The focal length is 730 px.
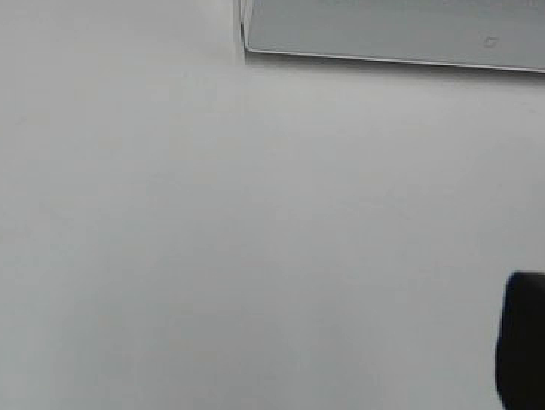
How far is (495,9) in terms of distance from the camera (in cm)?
50.2

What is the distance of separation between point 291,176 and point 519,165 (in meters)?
0.156

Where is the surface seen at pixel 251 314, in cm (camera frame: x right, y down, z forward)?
(-1.2, 6.0, 41.4)

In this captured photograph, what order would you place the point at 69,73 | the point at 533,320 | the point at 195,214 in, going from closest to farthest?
1. the point at 533,320
2. the point at 195,214
3. the point at 69,73

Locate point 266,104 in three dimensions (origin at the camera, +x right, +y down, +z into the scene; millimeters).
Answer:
(-4, -70, 513)

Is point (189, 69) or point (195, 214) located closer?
point (195, 214)

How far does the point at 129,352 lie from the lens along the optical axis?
1.277 ft

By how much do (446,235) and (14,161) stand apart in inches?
10.76

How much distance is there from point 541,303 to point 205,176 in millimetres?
365

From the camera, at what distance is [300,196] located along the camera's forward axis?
469mm

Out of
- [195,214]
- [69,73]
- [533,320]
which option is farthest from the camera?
[69,73]

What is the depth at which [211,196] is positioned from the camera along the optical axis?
0.459m

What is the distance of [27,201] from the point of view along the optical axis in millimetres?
435

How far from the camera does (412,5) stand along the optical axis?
49.5 cm

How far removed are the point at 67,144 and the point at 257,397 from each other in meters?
0.202

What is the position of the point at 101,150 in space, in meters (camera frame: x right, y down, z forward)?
(-0.111, -0.035, 0.468)

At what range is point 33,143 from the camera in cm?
46.3

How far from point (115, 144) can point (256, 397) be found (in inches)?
7.37

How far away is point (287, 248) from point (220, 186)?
60mm

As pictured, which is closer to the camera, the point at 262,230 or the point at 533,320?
the point at 533,320

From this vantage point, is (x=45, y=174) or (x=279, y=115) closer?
(x=45, y=174)

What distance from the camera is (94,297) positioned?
1.327 ft

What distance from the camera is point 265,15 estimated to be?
493 mm
